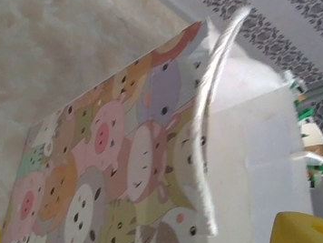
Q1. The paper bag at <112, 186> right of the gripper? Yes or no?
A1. No

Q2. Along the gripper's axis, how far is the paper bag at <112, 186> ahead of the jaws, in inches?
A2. About 5.1 in along the axis.

